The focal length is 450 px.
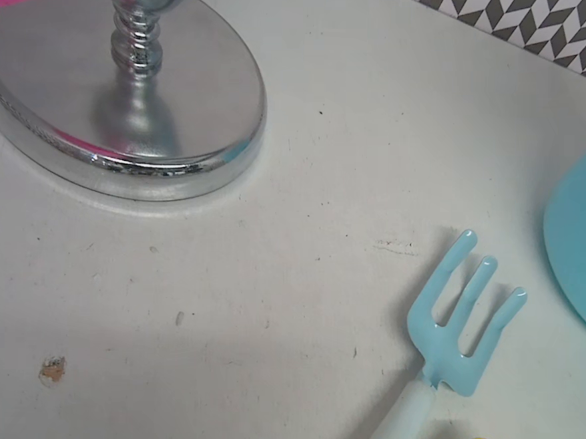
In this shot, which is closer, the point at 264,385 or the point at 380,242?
the point at 264,385

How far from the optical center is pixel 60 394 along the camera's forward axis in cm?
19.1

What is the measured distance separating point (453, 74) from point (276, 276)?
296 millimetres

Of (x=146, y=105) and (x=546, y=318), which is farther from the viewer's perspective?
(x=546, y=318)

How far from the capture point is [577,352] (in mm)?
307

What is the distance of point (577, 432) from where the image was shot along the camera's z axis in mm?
267

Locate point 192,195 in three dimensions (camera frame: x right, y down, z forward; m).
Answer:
(-0.055, -0.010, 0.264)

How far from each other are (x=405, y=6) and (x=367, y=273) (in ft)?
1.033

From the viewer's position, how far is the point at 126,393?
7.81 inches

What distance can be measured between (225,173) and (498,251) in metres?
0.213

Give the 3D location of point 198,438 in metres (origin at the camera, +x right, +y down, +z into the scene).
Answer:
(-0.043, 0.095, 0.196)

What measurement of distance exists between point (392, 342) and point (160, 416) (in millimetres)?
136

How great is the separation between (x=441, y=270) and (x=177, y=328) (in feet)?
0.563

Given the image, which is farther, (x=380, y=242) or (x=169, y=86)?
(x=380, y=242)

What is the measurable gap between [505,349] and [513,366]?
0.011 metres

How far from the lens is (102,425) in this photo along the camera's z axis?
189 mm

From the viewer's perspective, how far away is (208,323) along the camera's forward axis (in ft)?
0.753

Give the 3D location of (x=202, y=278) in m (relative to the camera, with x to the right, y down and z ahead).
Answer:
(-0.047, 0.032, 0.243)

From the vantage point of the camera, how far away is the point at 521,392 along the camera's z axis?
0.885 ft

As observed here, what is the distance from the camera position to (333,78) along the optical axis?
37.6 cm

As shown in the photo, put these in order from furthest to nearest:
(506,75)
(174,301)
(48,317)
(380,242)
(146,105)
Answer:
1. (506,75)
2. (380,242)
3. (146,105)
4. (174,301)
5. (48,317)

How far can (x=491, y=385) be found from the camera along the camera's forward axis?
265 mm

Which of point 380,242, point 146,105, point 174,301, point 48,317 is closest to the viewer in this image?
point 48,317
